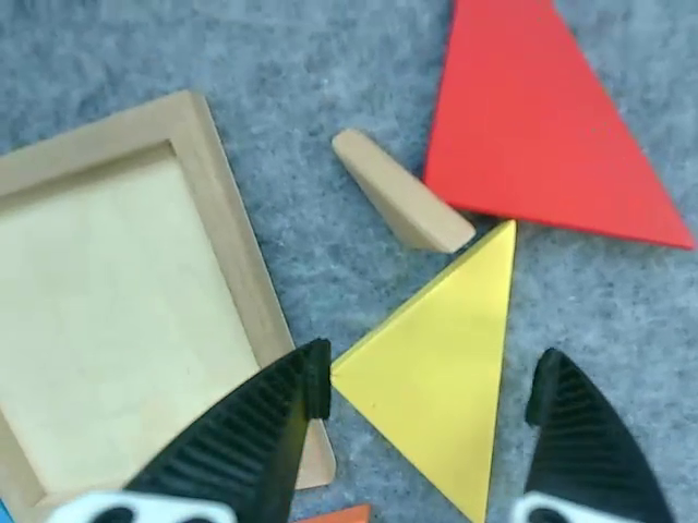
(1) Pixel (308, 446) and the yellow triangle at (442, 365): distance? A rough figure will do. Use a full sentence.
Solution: Pixel (308, 446) and the yellow triangle at (442, 365) are 48 mm apart.
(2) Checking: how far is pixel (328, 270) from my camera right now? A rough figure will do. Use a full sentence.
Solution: The camera's distance to pixel (328, 270) comes out to 140 mm.
